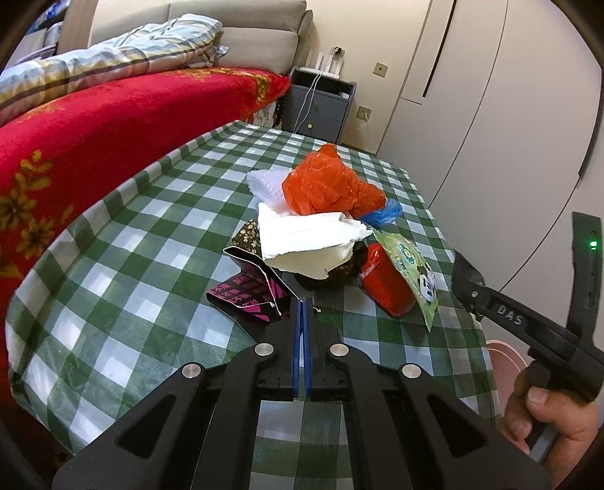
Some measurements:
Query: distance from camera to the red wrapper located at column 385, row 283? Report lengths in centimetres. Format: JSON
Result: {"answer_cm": 20.3}
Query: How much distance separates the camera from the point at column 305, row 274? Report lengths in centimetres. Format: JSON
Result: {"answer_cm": 16.4}
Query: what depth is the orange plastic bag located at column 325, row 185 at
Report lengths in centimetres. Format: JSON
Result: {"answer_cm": 18.5}
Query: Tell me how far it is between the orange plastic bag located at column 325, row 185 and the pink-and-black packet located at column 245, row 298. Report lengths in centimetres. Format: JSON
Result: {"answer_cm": 10.8}
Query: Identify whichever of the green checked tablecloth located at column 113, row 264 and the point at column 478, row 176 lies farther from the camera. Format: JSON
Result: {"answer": "point at column 478, row 176"}
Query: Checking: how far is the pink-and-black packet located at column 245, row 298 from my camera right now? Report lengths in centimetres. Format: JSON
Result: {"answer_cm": 15.9}
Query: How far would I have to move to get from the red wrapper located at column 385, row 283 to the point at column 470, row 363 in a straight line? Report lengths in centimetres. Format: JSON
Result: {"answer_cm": 14.2}
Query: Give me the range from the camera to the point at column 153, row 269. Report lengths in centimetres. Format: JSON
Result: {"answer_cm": 17.7}
